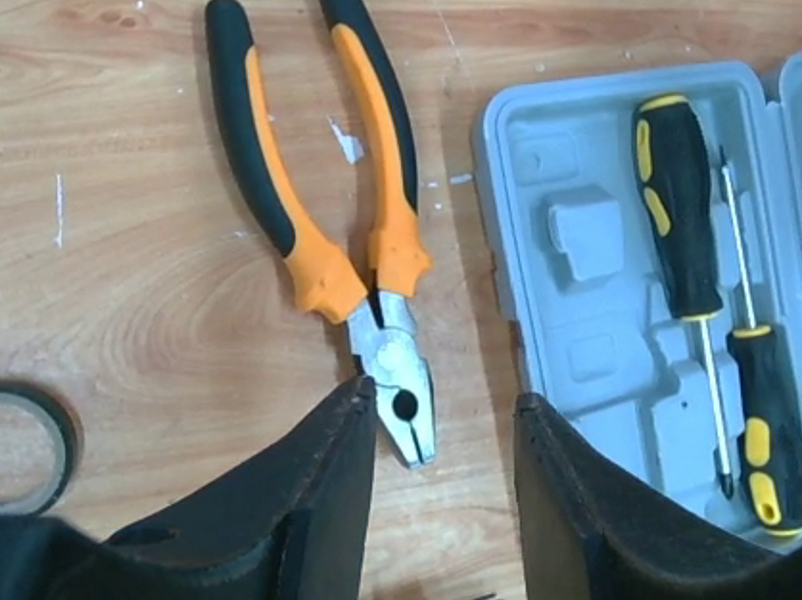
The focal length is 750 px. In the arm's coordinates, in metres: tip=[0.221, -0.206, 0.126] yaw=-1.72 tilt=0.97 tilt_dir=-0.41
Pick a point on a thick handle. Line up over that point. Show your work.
Thick handle: at (329, 286)
Spot straight below the gripper: (328, 377)
Offset right in the image ≈ -0.005 m
Offset up in the image ≈ 0.030 m
Image right, in the arm's axes = (cos(yaw), sin(yaw)) = (cos(-1.72), sin(-1.72)) = (-0.149, -0.989)
Image up, in the arm's axes = (-sin(yaw), cos(yaw)) = (0.989, -0.149)
Move = offset right · image right + offset up · image up = -0.005 · (-0.149, -0.989) + 0.030 · (0.989, -0.149) = (0.030, 0.000) m
Goal = tip + move = (0.221, -0.206) + (0.030, 0.000) = (0.251, -0.206) m
Distance to move = √(0.030² + 0.000²) = 0.030 m
Lined up before the move (within 0.02 m)? 0.030 ≥ 0.02, so no
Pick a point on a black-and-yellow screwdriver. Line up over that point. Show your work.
Black-and-yellow screwdriver: at (670, 146)
Spot straight below the gripper: (328, 377)
Offset right in the image ≈ 0.116 m
Offset up in the image ≈ 0.085 m
Image right, in the arm's axes = (cos(yaw), sin(yaw)) = (cos(-1.72), sin(-1.72)) = (-0.149, -0.989)
Image up, in the arm's axes = (-sin(yaw), cos(yaw)) = (0.989, -0.149)
Move = offset right · image right + offset up · image up = 0.116 · (-0.149, -0.989) + 0.085 · (0.989, -0.149) = (0.067, -0.127) m
Goal = tip + move = (0.221, -0.206) + (0.067, -0.127) = (0.288, -0.333) m
Distance to move = √(0.067² + (-0.127)²) = 0.144 m
Lined up before the move (within 0.02 m)? 0.144 ≥ 0.02, so no
